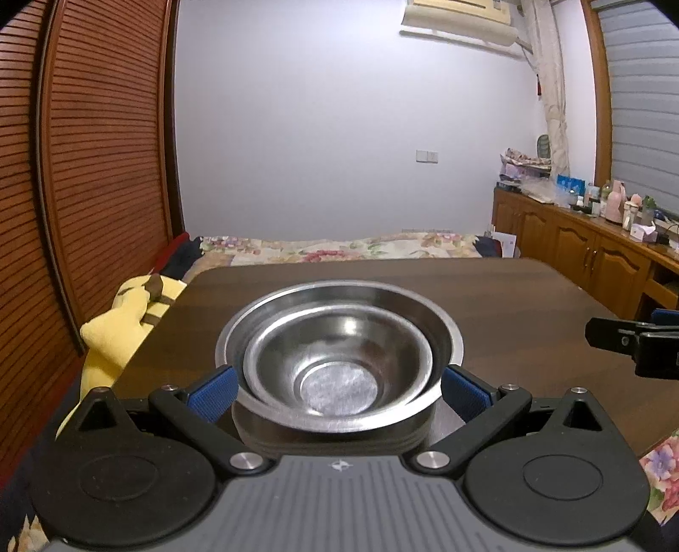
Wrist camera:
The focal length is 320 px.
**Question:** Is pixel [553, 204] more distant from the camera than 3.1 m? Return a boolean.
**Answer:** false

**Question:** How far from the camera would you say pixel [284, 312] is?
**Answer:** Roughly 0.27 m.

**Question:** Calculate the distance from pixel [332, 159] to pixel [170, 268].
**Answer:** Straight line: 1.47 m.

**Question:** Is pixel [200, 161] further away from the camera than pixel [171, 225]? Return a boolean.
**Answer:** true

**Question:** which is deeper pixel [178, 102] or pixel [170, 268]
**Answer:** The more distant is pixel [178, 102].

